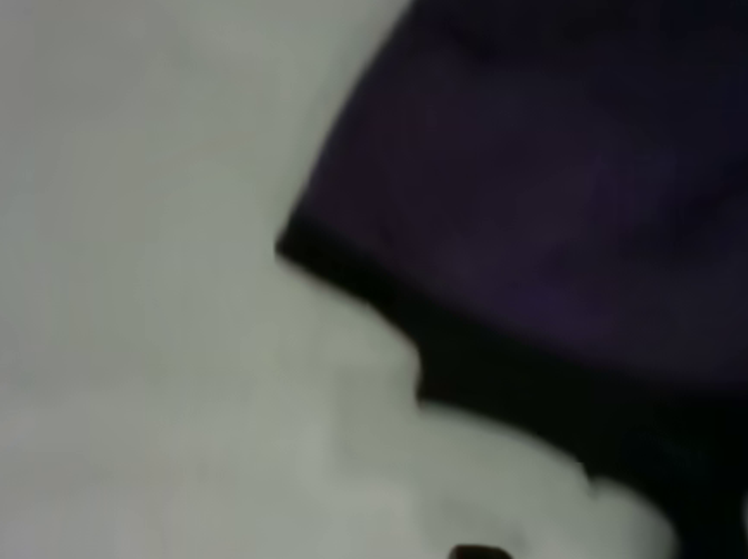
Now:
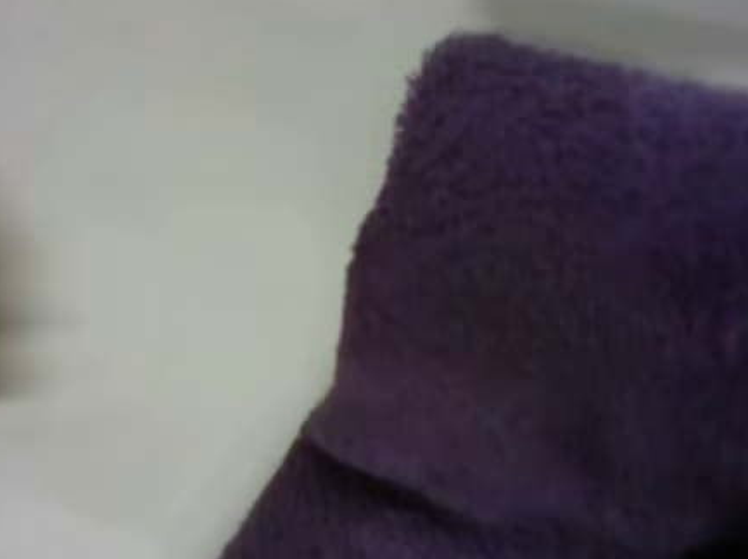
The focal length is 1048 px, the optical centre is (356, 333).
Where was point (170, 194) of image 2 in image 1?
out of view
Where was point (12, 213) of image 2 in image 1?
out of view
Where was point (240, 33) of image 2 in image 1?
out of view
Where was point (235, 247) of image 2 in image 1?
out of view
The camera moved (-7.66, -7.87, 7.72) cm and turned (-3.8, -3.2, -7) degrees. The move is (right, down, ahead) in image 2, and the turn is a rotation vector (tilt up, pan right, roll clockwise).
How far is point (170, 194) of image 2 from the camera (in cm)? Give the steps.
Same point in image 1: out of view, so can't triangulate
Estimated depth ≈ 12.4 cm
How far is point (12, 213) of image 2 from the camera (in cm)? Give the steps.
Same point in image 1: out of view, so can't triangulate
Estimated depth ≈ 12.8 cm
